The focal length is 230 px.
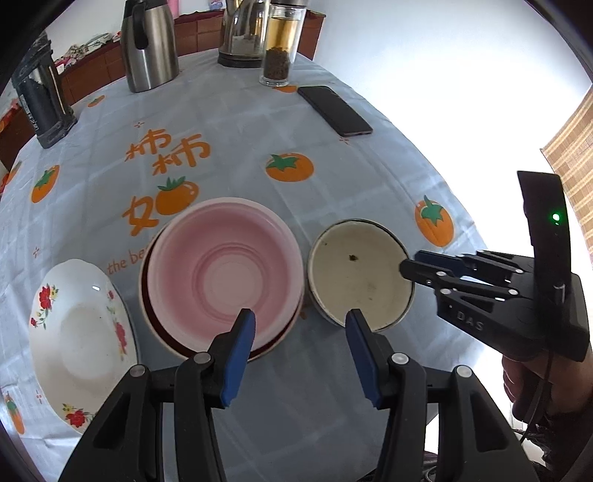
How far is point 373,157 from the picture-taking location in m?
0.323

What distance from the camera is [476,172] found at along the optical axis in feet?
3.066

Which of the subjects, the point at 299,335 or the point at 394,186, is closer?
the point at 299,335

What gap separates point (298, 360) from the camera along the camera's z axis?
0.651 feet

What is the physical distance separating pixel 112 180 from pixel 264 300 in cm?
27.7

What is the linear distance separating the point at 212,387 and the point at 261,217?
13.0 cm

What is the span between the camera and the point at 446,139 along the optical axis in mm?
1038

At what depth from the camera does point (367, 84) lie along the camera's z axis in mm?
1399

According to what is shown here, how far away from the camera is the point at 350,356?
208 millimetres

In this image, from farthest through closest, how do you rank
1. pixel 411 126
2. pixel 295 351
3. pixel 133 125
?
pixel 411 126 > pixel 133 125 > pixel 295 351

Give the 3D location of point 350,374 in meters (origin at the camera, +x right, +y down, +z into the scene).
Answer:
(0.052, 0.119, 0.201)

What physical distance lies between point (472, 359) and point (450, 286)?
0.207 m

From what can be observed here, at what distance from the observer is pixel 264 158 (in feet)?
0.918

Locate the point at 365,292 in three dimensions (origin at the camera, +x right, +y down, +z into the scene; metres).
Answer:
(0.071, 0.040, 0.236)

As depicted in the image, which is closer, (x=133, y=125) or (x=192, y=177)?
(x=192, y=177)

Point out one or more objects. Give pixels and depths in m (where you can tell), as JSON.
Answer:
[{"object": "white floral plate", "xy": [81, 333]}, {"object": "kettle", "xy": [244, 33]}, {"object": "black phone", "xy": [333, 111], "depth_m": 0.345}, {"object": "pink plastic bowl", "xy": [222, 274], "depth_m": 0.201}, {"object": "steel flask", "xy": [148, 48]}, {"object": "glass tea tumbler", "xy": [281, 48]}]

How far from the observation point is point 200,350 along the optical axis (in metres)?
0.135

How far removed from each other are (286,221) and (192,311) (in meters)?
0.137
